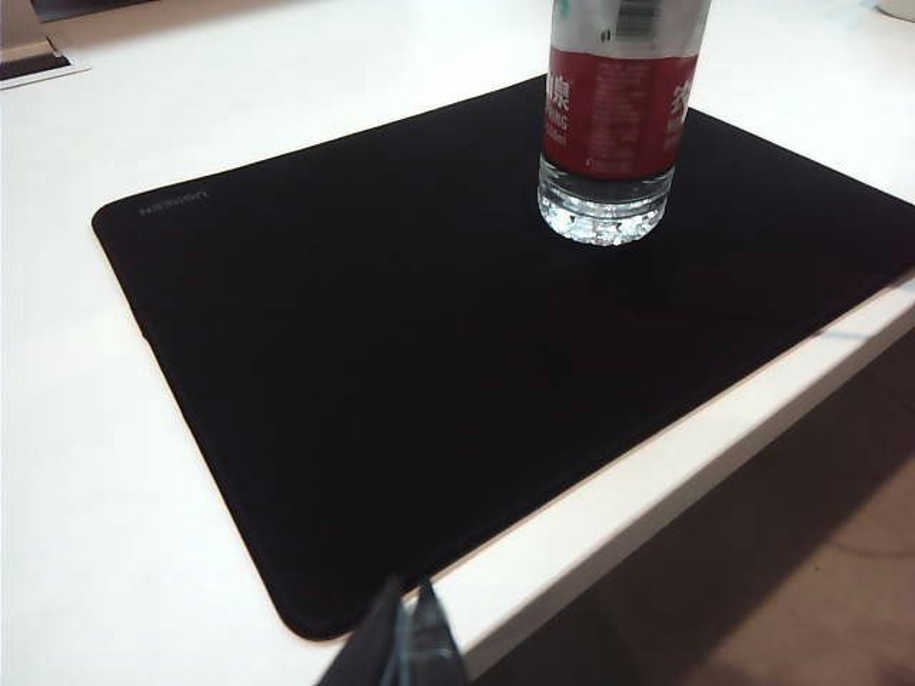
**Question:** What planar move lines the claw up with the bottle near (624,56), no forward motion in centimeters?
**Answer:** 6.6 centimeters right / 5.5 centimeters up

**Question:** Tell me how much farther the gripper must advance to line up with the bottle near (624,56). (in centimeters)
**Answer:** 20.8 centimeters

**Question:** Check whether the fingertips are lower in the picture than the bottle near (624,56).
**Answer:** yes

